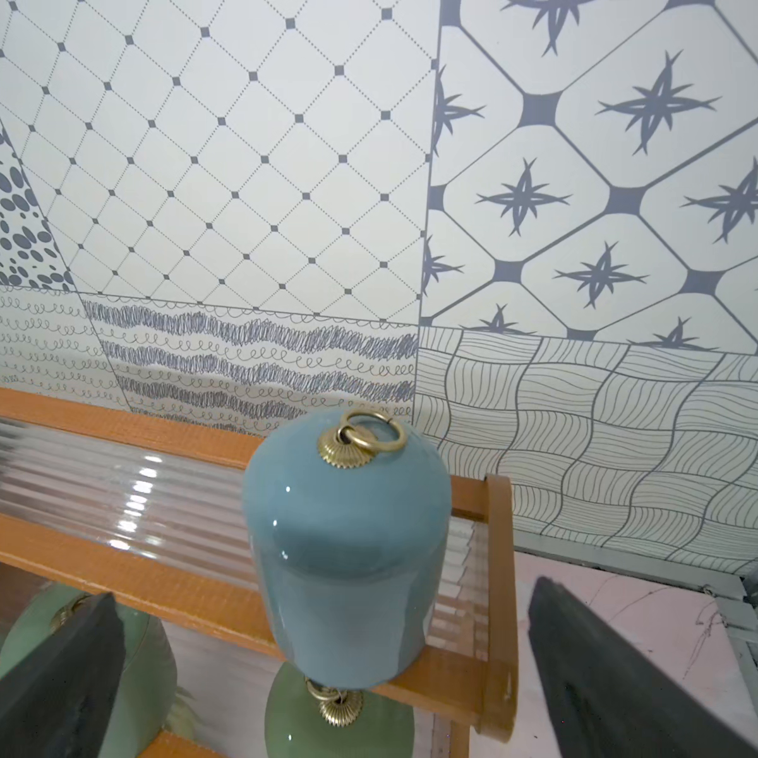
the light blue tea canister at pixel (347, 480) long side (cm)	9.7
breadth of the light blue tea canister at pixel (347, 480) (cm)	6.4
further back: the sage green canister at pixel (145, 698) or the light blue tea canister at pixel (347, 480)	sage green canister
